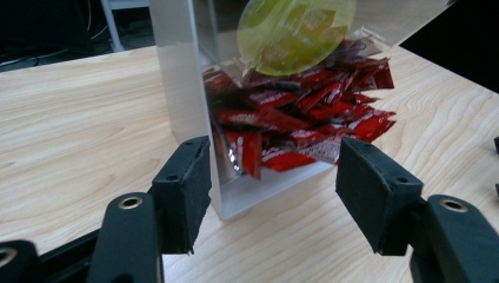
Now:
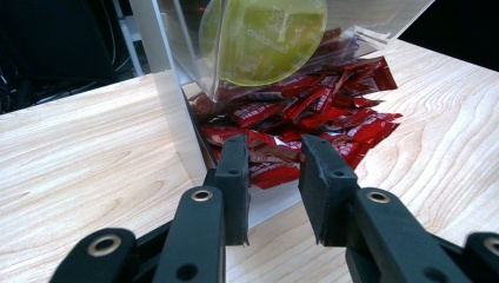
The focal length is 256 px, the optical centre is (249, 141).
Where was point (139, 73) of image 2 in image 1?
[117, 45]
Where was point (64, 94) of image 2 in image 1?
[30, 59]
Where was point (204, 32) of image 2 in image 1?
[244, 19]
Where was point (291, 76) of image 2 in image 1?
[310, 68]
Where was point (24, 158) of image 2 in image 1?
[5, 126]
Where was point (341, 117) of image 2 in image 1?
[346, 111]
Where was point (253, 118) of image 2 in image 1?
[270, 104]
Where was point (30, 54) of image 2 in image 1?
out of view
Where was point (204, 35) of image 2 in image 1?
[242, 22]
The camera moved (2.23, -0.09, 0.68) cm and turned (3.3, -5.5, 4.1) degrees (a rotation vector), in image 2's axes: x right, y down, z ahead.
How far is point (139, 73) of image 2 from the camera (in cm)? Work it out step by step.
Match in image 1: (117, 45)
Lens distortion: small
Corrected for the turn = (117, 45) rotated by (-3.3, 5.5, -4.1) degrees = (143, 73)
Disparity in x = 143 − 139 = 4 px, too small to triangulate
Depth ≈ 164.2 cm
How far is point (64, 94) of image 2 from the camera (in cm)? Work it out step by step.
Match in image 1: (30, 59)
Lens distortion: small
Corrected for the turn = (30, 59) rotated by (-3.3, 5.5, -4.1) degrees = (68, 94)
Disparity in x = 68 − 64 = 4 px, too small to triangulate
Depth ≈ 155.2 cm
